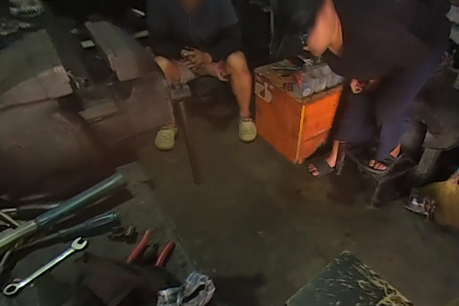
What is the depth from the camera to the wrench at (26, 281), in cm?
58.1
